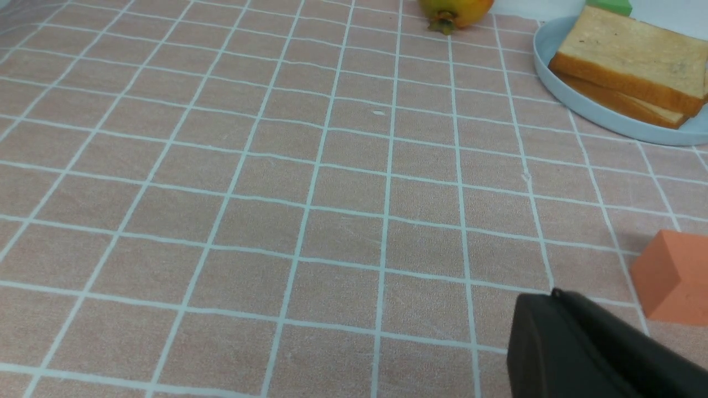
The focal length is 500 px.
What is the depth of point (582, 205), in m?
0.353
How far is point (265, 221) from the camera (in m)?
0.297
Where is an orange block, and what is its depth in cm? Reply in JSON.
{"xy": [671, 276], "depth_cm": 25.9}
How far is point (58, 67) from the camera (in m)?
0.388
